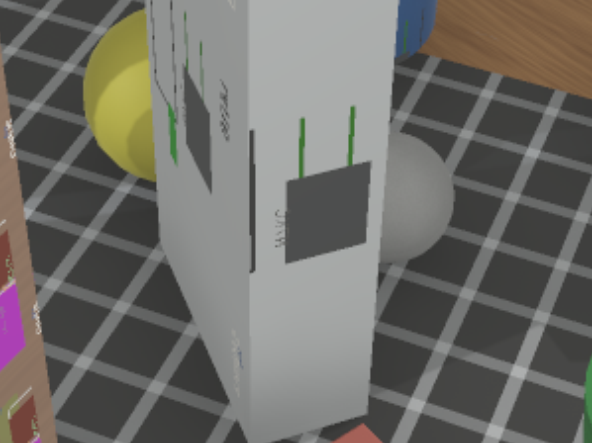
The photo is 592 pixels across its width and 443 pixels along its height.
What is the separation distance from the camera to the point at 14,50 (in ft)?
1.923

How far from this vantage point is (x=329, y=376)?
44.4 cm

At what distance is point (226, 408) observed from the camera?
46.5cm

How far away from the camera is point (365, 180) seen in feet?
1.290

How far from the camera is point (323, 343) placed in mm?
432

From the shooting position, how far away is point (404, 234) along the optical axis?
48.3 centimetres

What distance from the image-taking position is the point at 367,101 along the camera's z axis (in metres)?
0.374
